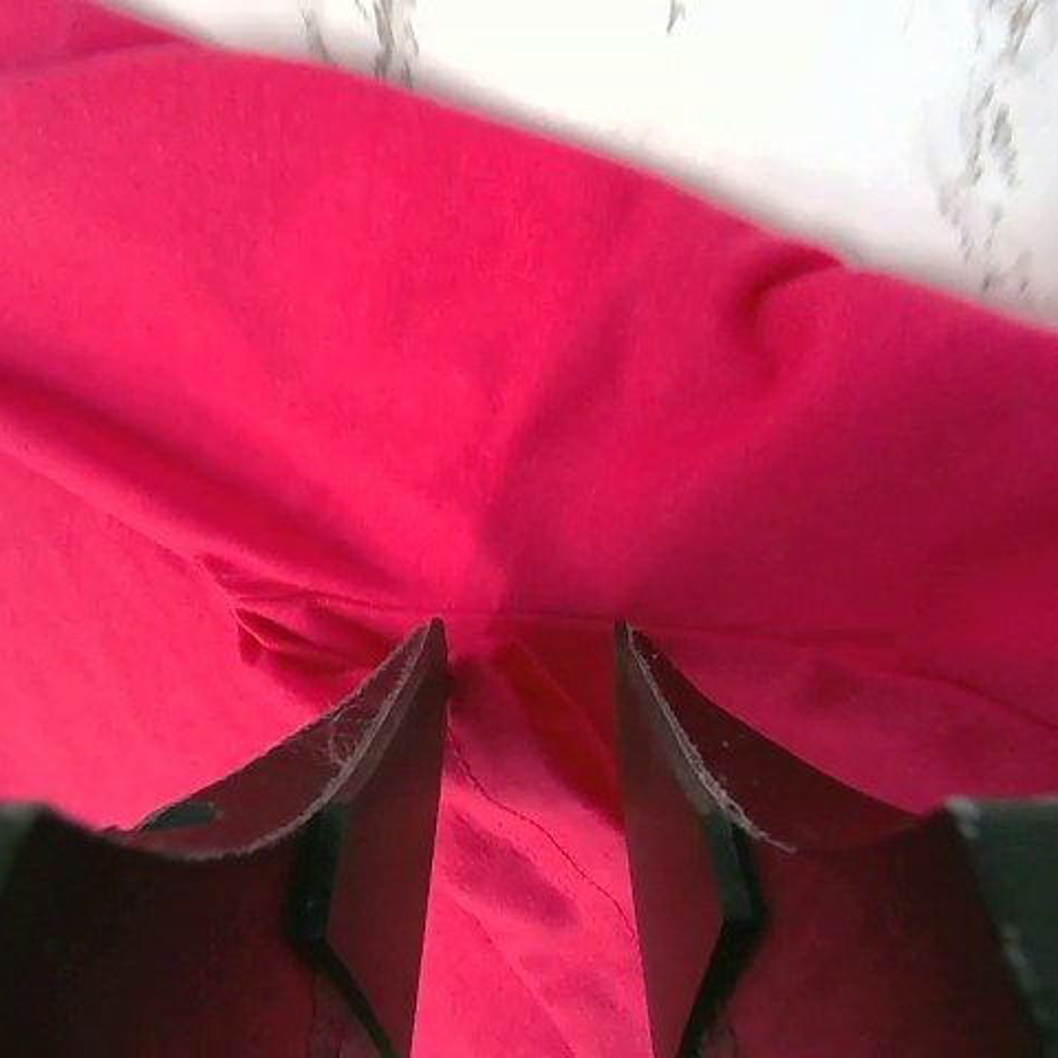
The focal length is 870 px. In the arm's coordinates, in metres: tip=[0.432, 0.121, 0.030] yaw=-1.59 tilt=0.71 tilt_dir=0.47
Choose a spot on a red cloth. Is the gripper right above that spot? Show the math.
Red cloth: pixel (250, 364)
Going straight down, the gripper lands at: (550, 629)
Gap right in the picture ≈ -0.064 m
Gap up in the picture ≈ 0.048 m
Picture right, in the arm's axes = (cos(yaw), sin(yaw)) = (cos(-1.59), sin(-1.59)) = (-0.019, -1.000)
Picture up, in the arm's axes = (-sin(yaw), cos(yaw)) = (1.000, -0.019)
Move = gap right × picture right + gap up × picture up = -0.064 × (-0.019, -1.000) + 0.048 × (1.000, -0.019) = (0.049, 0.063) m
New position = tip + move = (0.432, 0.121) + (0.049, 0.063) = (0.481, 0.184) m
Length of the move = √(0.049² + 0.063²) = 0.080 m
Lined up (within 0.02 m)? 0.080 ≥ 0.02, so no
